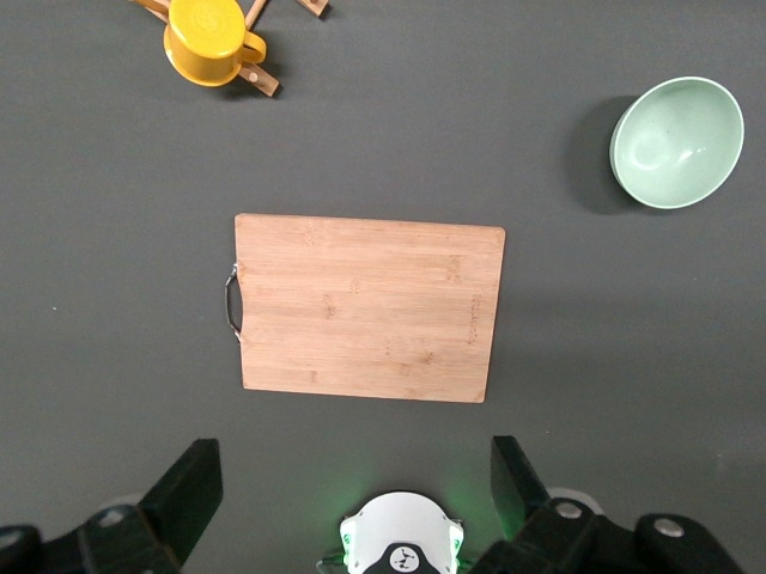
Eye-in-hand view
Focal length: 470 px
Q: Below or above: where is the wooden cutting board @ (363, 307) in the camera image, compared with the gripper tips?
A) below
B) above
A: B
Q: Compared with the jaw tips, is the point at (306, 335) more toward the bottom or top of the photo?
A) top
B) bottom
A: A
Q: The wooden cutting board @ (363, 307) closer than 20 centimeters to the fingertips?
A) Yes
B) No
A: B
